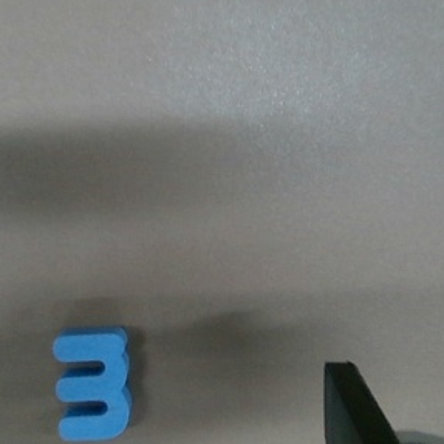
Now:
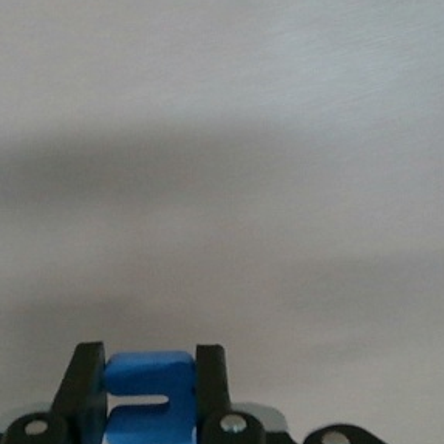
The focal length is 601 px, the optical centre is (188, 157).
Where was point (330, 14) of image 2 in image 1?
[29, 39]
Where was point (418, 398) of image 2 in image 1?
out of view
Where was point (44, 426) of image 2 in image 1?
on the gripper
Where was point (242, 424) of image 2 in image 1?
on the gripper
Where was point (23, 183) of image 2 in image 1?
out of view
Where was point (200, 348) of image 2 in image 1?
on the gripper
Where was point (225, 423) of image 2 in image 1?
on the gripper
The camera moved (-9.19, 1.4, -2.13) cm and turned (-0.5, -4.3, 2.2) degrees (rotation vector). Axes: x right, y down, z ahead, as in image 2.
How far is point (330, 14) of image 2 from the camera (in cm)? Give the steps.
Match in image 1: (29, 39)
Lens distortion: small
With the camera's turn undone = (29, 39) rotated by (0.5, 4.3, -2.2) degrees = (72, 41)
Disparity in x = 72 - 330 = -258 px
Pixels from centre = 72 - 188 = -116 px
Depth = (focal length * move right - pixels from centre * move ahead) / disparity = (601 * (-9.19) - (-116) * (-2.13)) / (-258) = (-5523.19 - 247.08) / (-258) = -5770.27 / (-258) = 22.4 cm
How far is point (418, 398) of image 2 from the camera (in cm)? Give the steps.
Match in image 1: out of view, so can't triangulate
Depth by eye: about 23.1 cm
